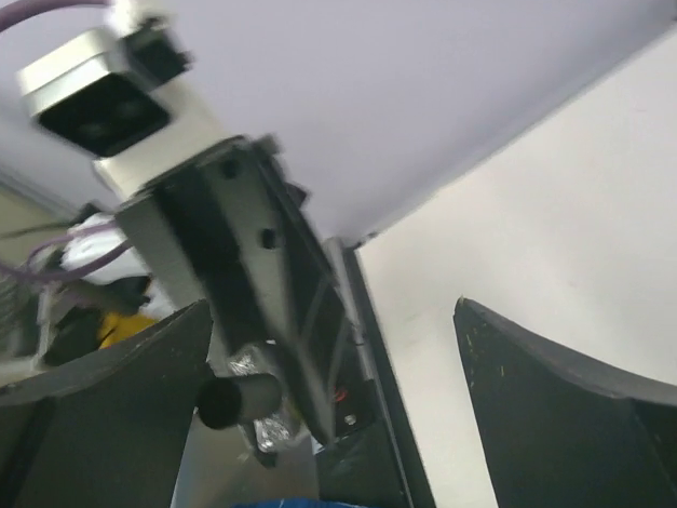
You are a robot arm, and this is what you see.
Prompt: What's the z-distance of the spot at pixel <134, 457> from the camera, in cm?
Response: It's about 9.2 centimeters away.

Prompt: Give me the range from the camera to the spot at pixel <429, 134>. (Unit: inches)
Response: Roughly 30.2 inches from the viewpoint.

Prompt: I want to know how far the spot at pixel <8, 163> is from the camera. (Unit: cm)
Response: It's 67.1 centimeters away.

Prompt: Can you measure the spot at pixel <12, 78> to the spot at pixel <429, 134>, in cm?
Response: It's about 65.0 centimeters.

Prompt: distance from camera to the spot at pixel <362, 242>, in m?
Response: About 0.868 meters from the camera.

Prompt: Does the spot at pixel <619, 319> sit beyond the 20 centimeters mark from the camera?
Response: yes

